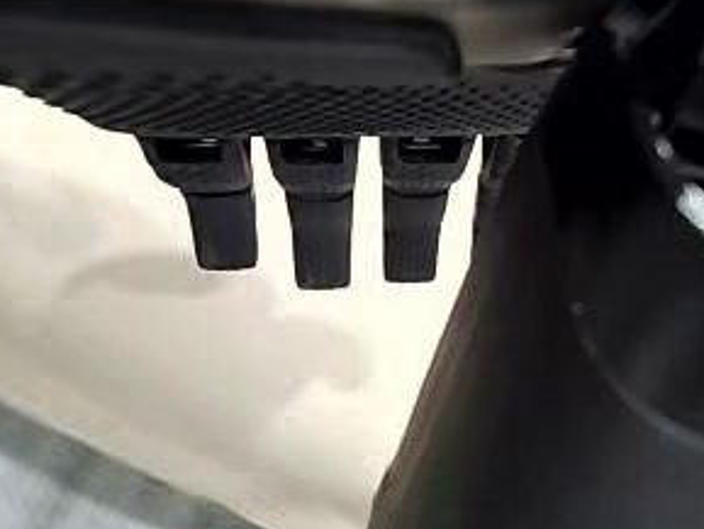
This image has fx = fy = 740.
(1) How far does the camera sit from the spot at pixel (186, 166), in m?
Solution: 0.136 m
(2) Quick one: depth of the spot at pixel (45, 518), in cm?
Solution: 66.8 cm
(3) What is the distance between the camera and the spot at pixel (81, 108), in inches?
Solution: 3.3 in
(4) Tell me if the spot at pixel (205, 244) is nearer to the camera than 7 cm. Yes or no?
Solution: no
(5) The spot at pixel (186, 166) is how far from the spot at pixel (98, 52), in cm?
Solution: 6.9 cm
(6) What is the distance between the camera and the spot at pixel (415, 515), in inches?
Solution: 3.2 in
